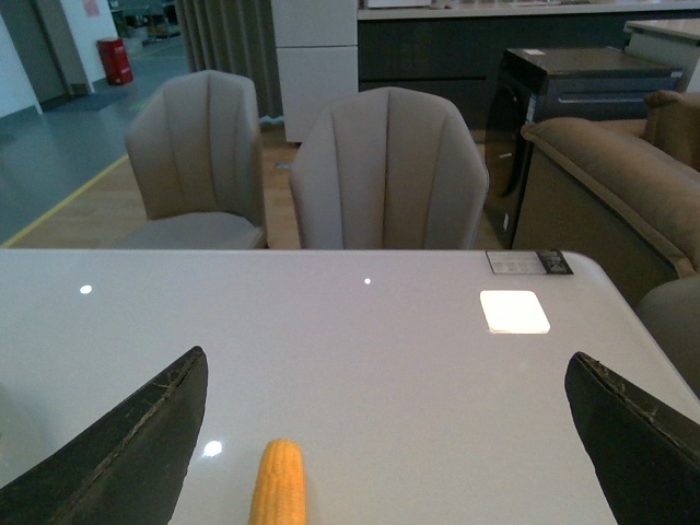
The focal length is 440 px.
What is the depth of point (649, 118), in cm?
149.9
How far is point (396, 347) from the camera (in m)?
0.599
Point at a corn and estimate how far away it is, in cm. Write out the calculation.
Pixel: (278, 481)
Opposite edges: (256, 481), (305, 481)
Span in the image = 305 − 256 = 49 px
Actual span ≈ 4.3 cm
Distance = focal length × actual span ÷ span in the image = 440 × 4.3 ÷ 49 = 38.6 cm
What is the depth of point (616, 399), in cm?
8.3
